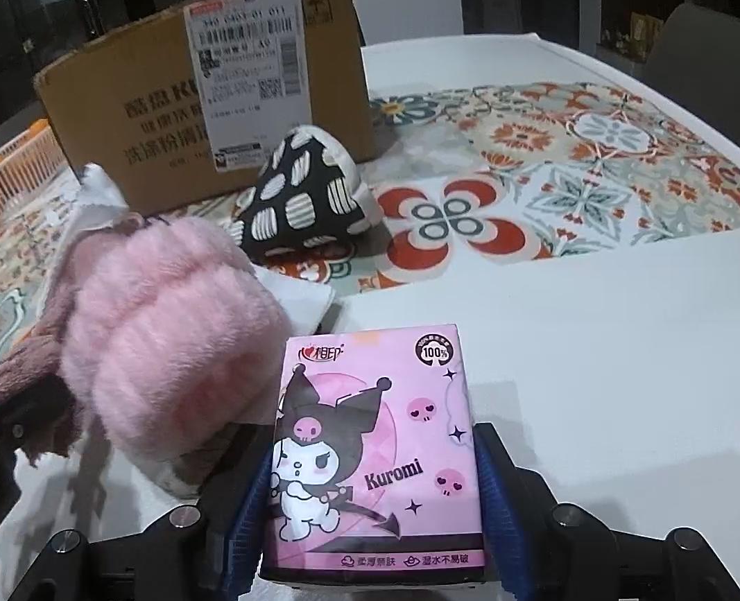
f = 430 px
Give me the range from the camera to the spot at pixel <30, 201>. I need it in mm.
451 mm.
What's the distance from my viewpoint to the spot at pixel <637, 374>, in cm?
15 cm.
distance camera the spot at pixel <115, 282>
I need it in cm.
11 cm.
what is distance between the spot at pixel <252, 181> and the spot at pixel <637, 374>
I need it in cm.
27 cm.
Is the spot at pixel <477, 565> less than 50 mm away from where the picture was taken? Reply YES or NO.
NO.
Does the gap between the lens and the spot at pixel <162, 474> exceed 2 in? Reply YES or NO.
YES.
